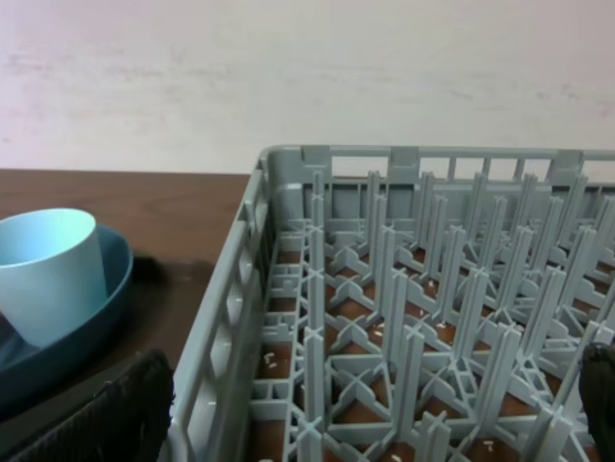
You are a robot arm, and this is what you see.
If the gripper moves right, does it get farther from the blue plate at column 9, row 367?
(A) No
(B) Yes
B
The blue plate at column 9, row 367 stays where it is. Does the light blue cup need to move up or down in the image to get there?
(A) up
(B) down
B
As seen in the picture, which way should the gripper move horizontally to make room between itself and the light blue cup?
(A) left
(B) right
B
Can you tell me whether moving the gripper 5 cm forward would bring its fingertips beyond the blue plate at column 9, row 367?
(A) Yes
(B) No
B
